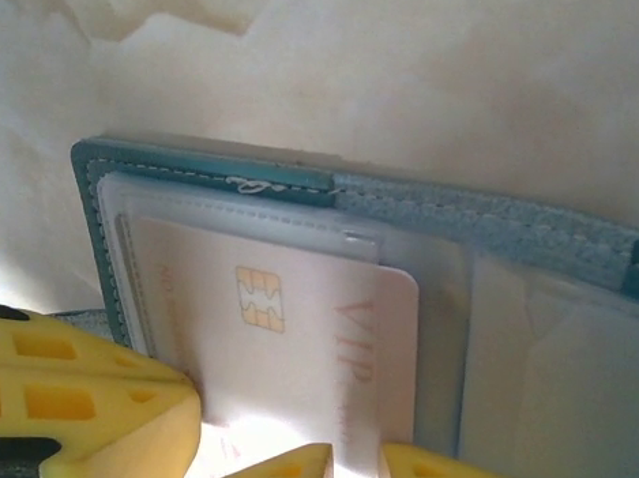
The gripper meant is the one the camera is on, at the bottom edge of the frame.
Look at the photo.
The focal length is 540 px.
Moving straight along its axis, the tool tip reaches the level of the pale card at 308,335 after 0.6 centimetres.
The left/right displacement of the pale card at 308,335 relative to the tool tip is 0.8 centimetres left.
